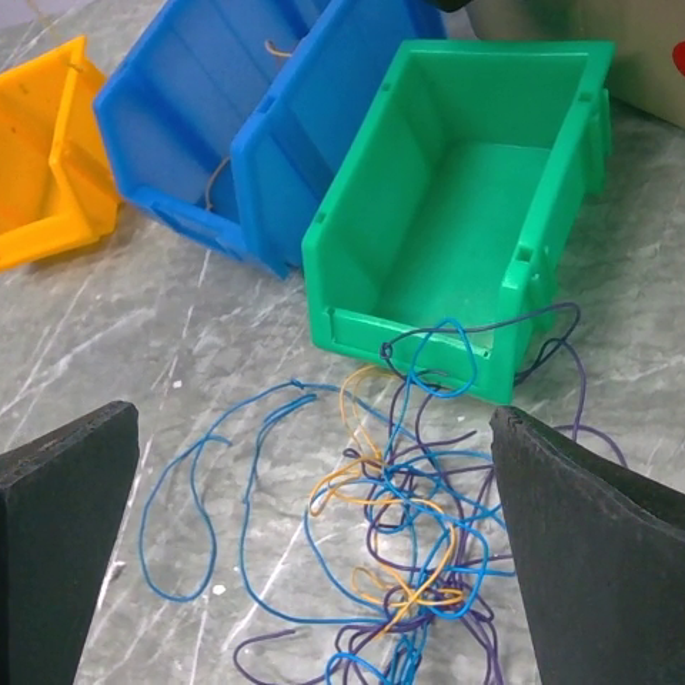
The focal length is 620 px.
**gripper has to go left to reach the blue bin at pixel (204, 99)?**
Yes.

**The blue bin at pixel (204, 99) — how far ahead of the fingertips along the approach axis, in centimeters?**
Roughly 36 cm.

